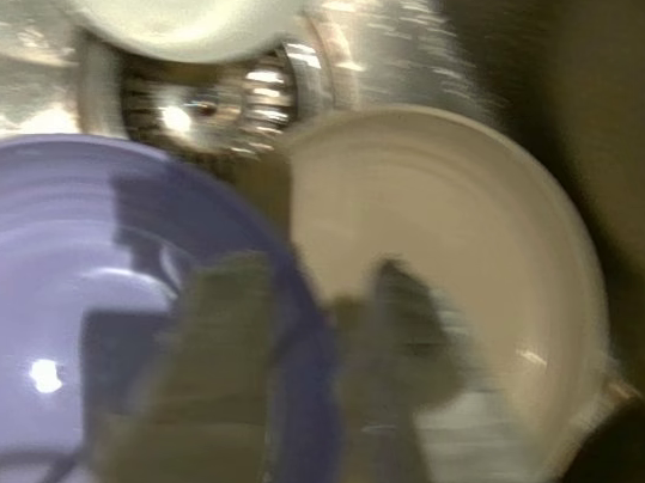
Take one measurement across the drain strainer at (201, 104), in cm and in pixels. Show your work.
True span ≈ 10.1 cm
Opposite edges: (82, 113), (329, 96)
Span in the image = √((329 − 82)² + (113 − 96)²) = 248 px
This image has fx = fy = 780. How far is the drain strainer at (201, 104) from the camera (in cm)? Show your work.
Distance from the camera = focal length × true span ÷ span in the image = 780 × 10.1 ÷ 248 = 31.8 cm
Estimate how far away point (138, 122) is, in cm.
30.6
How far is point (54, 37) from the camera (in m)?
0.322
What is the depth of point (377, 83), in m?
0.329
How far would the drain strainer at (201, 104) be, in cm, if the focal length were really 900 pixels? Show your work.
Distance from the camera = focal length × true span ÷ span in the image = 900 × 10.1 ÷ 248 = 36.7 cm
